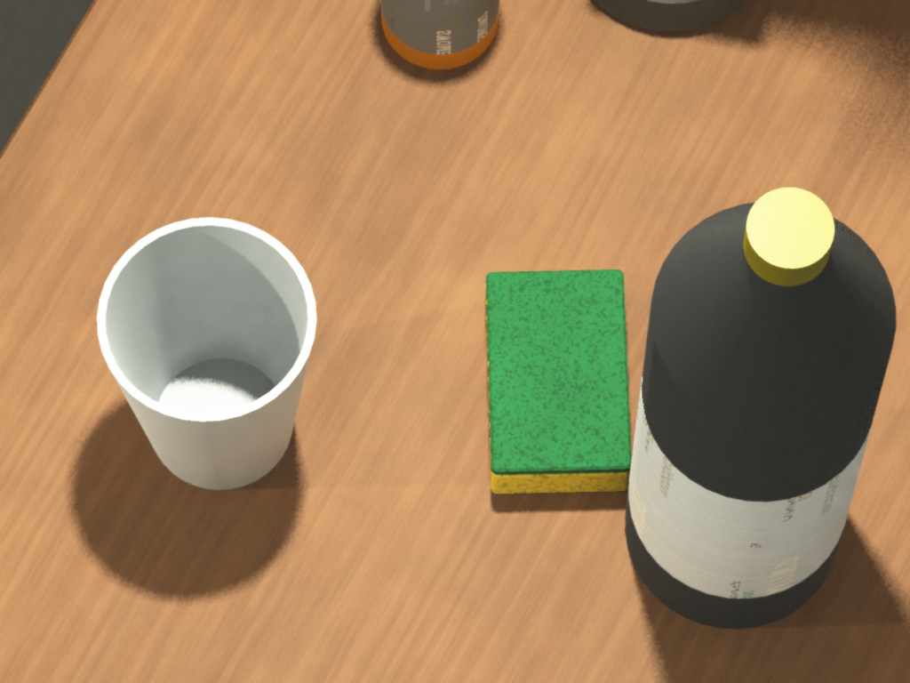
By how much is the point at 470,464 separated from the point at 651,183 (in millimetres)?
148

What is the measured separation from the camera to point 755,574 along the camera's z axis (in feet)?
5.407

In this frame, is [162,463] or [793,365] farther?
[162,463]

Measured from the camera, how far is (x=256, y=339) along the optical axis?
5.669 ft

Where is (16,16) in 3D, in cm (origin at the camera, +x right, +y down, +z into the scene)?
(-24.6, -18.2, 237.3)

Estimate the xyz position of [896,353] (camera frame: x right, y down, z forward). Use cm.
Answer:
(18.3, 0.5, 175.8)

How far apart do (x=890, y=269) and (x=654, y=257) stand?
99mm

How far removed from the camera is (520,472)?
1709 mm

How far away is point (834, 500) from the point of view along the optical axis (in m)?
1.603

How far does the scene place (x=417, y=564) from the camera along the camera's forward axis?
1723mm

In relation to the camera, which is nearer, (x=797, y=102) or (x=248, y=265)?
(x=248, y=265)

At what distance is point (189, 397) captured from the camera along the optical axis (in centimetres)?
174.5

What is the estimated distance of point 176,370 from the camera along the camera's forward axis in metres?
1.745

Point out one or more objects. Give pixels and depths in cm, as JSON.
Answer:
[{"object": "sponge", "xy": [557, 381], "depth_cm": 172.1}, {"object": "cup", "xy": [210, 346], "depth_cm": 174.2}]

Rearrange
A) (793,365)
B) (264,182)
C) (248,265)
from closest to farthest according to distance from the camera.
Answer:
(793,365), (248,265), (264,182)

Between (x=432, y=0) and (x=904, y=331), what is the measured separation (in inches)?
9.44

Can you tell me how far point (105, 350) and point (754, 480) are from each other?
0.264 m

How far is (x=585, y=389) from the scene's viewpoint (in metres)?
1.720
